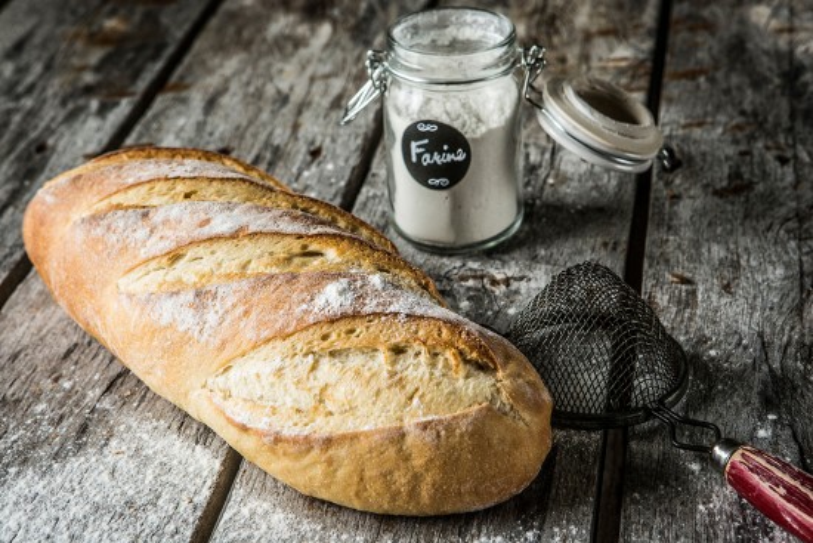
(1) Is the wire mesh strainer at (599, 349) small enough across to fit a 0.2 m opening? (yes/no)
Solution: yes
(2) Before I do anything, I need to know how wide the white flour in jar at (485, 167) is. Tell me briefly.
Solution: Around 0.068 m across.
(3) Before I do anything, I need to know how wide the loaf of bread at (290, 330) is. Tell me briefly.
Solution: About 0.114 m.
